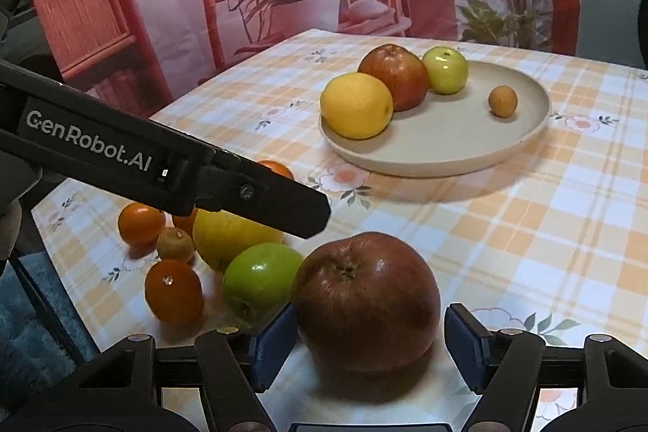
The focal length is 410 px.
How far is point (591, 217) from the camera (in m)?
0.230
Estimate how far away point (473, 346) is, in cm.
10.3
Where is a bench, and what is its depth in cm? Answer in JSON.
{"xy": [635, 218], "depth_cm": 22.1}
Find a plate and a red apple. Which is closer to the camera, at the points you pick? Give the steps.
Plate: at (499, 158), depth ≈ 26.7 cm
Red apple: at (367, 300), depth ≈ 12.8 cm
Compare the depths: 12.8 < 26.7
Answer: red apple
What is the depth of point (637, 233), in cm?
21.2
